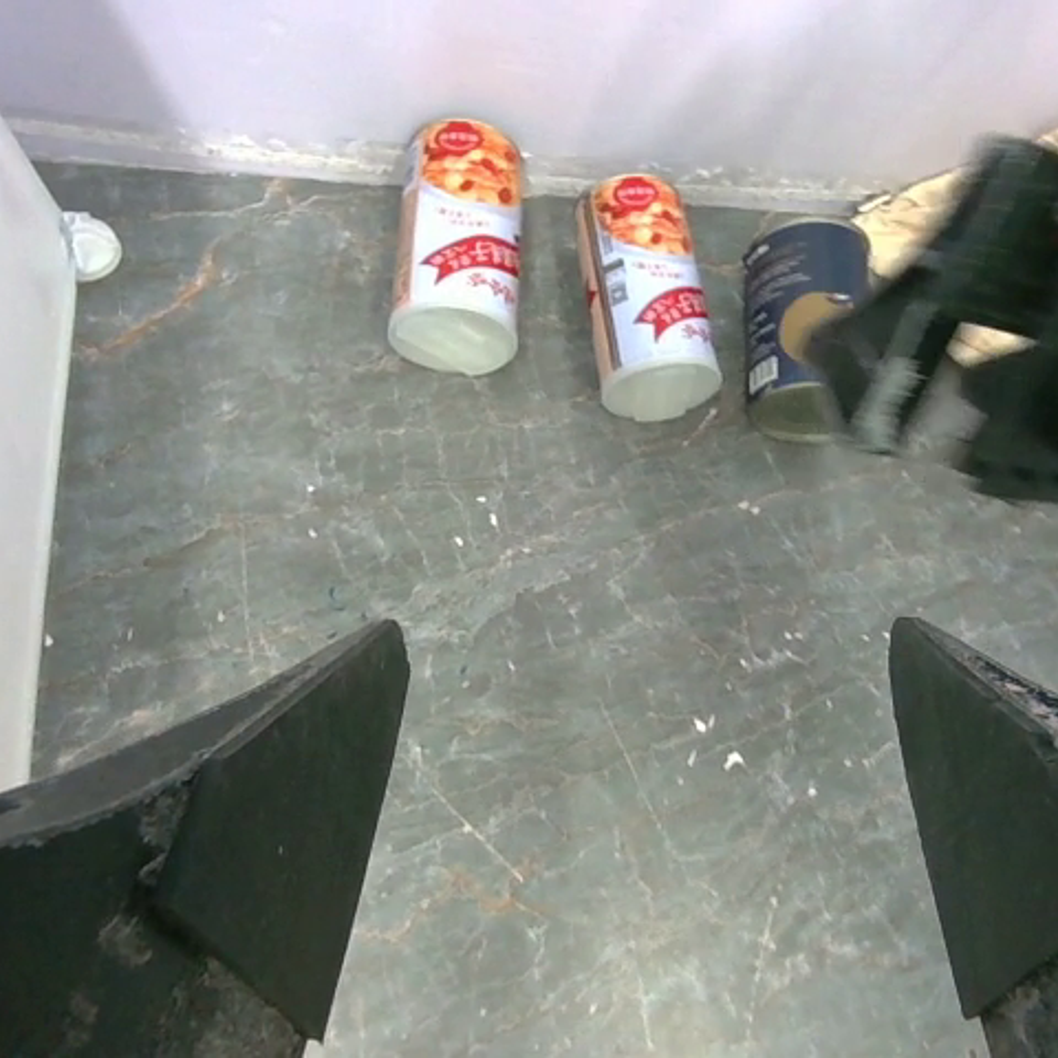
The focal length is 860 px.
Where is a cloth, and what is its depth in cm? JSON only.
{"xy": [895, 221], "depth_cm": 57.1}
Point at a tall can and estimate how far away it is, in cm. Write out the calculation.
Pixel: (459, 219)
Edge pixels: (451, 371), (461, 119)
Apparent size = √((461 - 451)² + (371 - 119)²) = 252 px
Physical size ≈ 13.3 cm
Depth = focal length × physical size / apparent size = 860 × 13.3 / 252 = 45.4 cm
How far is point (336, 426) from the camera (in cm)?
45.5
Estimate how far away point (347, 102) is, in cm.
45.6
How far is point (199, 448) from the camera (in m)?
0.434
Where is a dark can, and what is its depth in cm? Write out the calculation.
Pixel: (807, 265)
Edge pixels: (807, 217), (807, 441)
Apparent size = 441 - 217 = 224 px
Physical size ≈ 12.8 cm
Depth = focal length × physical size / apparent size = 860 × 12.8 / 224 = 49.1 cm
